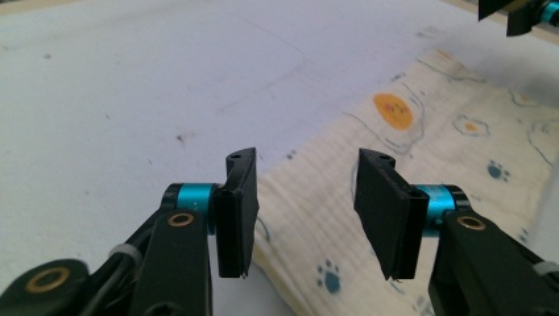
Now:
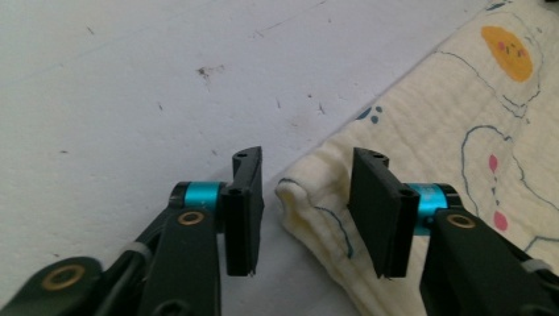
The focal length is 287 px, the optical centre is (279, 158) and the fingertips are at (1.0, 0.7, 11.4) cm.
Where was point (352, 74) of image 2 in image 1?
[285, 132]
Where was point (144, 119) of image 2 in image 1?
[139, 170]
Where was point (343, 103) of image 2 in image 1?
[276, 152]
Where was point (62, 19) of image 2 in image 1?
[90, 110]
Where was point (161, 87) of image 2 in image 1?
[151, 149]
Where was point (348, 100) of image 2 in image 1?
[280, 150]
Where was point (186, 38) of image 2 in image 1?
[170, 117]
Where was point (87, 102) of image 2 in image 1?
[102, 161]
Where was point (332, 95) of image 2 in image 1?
[269, 147]
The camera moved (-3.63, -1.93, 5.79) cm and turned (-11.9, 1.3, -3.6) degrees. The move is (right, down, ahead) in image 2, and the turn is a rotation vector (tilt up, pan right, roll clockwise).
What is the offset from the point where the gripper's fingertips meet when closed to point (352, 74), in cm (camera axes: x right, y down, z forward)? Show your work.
In image 1: (285, 132)
Lens distortion: small
With the camera's turn undone = (285, 132) rotated by (11.9, -1.3, 3.6) degrees = (282, 70)
Parallax in x = 282 - 352 = -70 px
Pixels from centre = 282 - 279 = 3 px
Depth = (focal length × move right - pixels from centre × move ahead) / parallax = (287 × (-3.63) - 3 × 5.79) / (-70) = (-1041.81 - 17.37) / (-70) = -1059.18 / (-70) = 15.1 cm
Right of the camera = (x - centre x) × depth / focal length = (352 - 279) × 15.1 / 287 = 3.8 cm
Down from the camera = (y - centre y) × depth / focal length = (74 - 158) × 15.1 / 287 = -4.4 cm
From the fingertips = (right, down, depth) - fingertips = (3.8, -4.4, 15.1) - (1.0, 0.7, 11.4) = (2.8, -5.1, 3.7) cm
Would closing now pinch that exact spot? no
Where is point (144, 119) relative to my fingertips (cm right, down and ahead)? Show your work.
In image 1: (139, 170)
Lens distortion: small
With the camera's turn undone = (139, 170) rotated by (11.9, -1.3, 3.6) degrees = (130, 100)
Parallax in y = 100 - 119 = -19 px
Pixels from centre = 100 - 158 = -58 px
Depth = (focal length × move down - pixels from centre × move ahead) / parallax = (287 × (-1.93) - (-58) × 5.79) / (-19) = (-553.91 - (-335.82)) / (-19) = -218.09 / (-19) = 11.5 cm
Right of the camera = (x - centre x) × depth / focal length = (144 - 279) × 11.5 / 287 = -5.4 cm
Down from the camera = (y - centre y) × depth / focal length = (119 - 158) × 11.5 / 287 = -1.6 cm
From the fingertips = (right, down, depth) - fingertips = (-5.4, -1.6, 11.5) - (1.0, 0.7, 11.4) = (-6.4, -2.3, 0.1) cm
Would closing now pinch that exact spot? no
